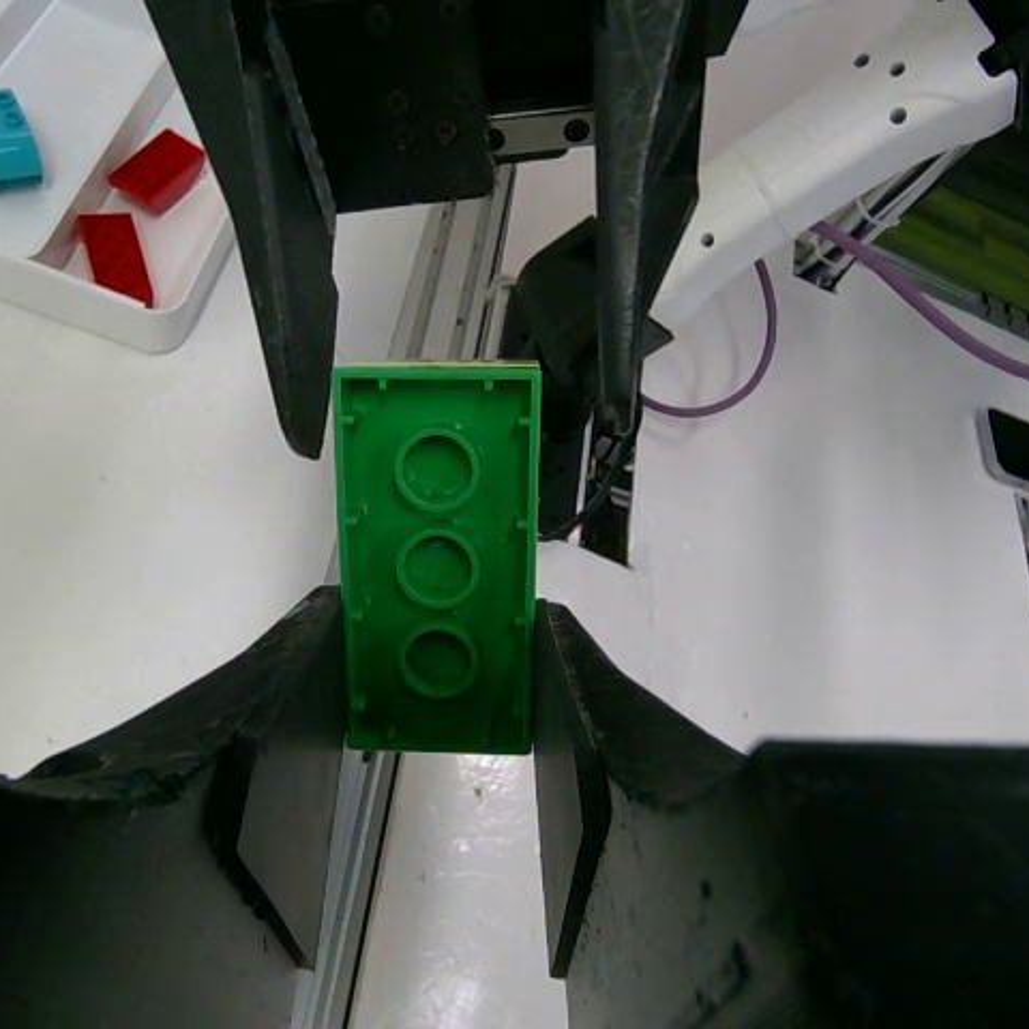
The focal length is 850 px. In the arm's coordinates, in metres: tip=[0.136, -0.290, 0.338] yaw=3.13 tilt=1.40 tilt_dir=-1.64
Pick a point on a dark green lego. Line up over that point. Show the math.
Dark green lego: at (438, 440)
Spot straight below the gripper: (439, 616)
Error right in the image ≈ -0.008 m
Error up in the image ≈ 0.017 m
Image right, in the arm's axes = (cos(yaw), sin(yaw)) = (cos(3.13), sin(3.13)) = (-1.000, 0.012)
Image up, in the arm's axes = (-sin(yaw), cos(yaw)) = (-0.012, -1.000)
Move = error right × image right + error up × image up = -0.008 × (-1.000, 0.012) + 0.017 × (-0.012, -1.000) = (0.008, -0.017) m
New position = tip + move = (0.136, -0.290) + (0.008, -0.017) = (0.144, -0.307) m
Length of the move = √(0.008² + (-0.017)²) = 0.019 m
Lined up already (within 0.02 m)? 0.019 < 0.02, so yes
